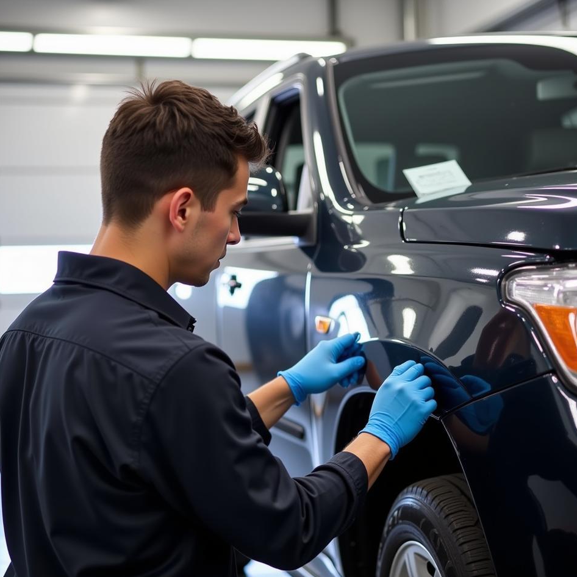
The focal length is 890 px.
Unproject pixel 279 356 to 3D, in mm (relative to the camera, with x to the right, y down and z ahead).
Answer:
(-25, 182, 2367)

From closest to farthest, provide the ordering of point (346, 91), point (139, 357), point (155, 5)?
point (139, 357), point (346, 91), point (155, 5)

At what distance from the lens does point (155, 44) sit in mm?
7616

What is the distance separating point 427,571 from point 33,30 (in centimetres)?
667

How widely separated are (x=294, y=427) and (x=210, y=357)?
1.22 metres

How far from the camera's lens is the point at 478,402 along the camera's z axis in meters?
1.40

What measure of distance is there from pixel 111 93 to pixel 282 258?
561 cm

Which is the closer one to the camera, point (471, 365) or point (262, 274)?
point (471, 365)

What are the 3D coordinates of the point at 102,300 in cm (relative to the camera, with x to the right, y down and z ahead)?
(-26, 2, 126)

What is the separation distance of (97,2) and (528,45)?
18.6 ft

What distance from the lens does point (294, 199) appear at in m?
3.09

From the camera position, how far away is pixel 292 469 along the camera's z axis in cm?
247

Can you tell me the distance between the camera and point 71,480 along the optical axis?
1193 mm

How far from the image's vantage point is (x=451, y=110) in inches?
102

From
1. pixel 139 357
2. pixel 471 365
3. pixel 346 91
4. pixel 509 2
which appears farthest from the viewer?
pixel 509 2

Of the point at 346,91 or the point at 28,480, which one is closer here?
the point at 28,480

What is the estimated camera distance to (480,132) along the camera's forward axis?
2.56 metres

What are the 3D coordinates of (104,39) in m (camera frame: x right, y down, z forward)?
(-1.55, -2.09, 7.48)

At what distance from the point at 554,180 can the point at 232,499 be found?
2.72 feet

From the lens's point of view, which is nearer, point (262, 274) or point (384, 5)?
point (262, 274)

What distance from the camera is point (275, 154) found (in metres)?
3.06

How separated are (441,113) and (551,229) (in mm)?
1312

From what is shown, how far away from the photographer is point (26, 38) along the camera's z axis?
7298mm
